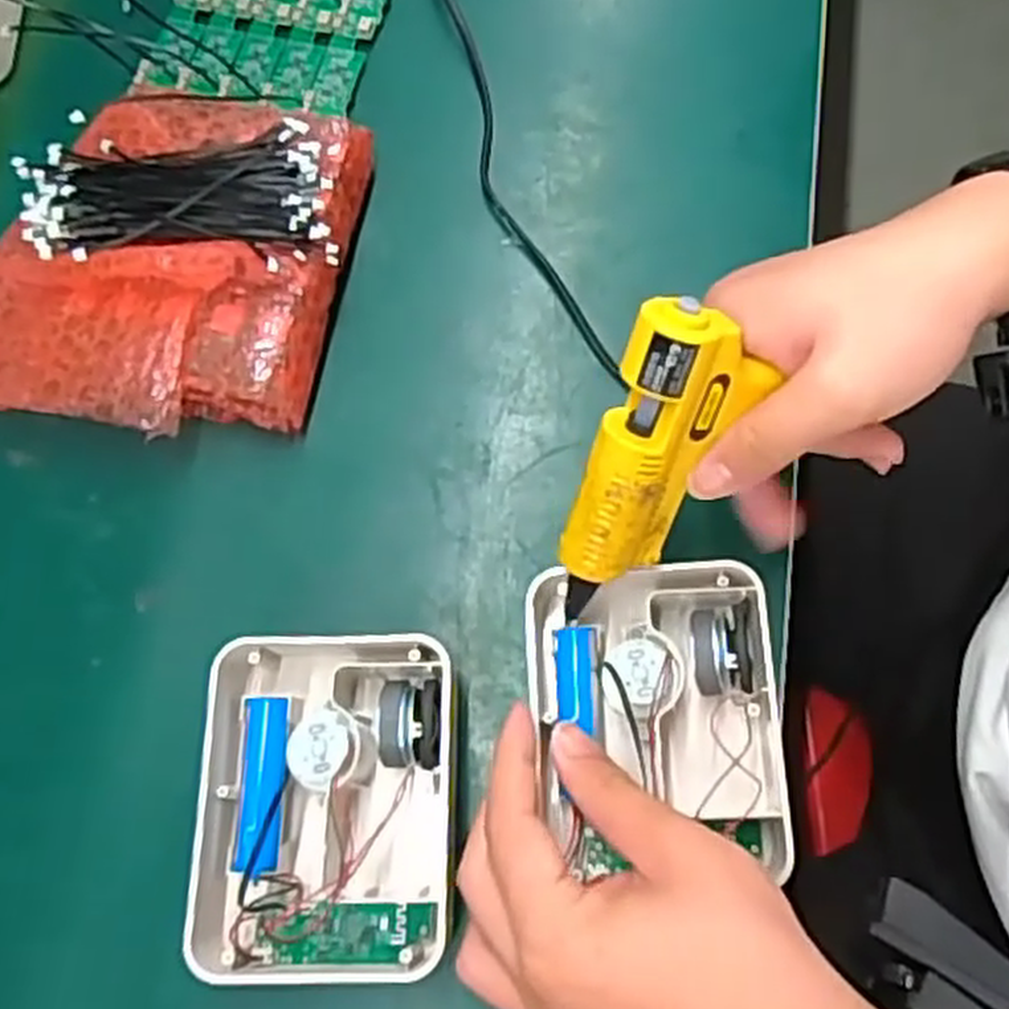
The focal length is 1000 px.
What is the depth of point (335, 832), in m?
0.396
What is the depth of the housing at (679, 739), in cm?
41.7
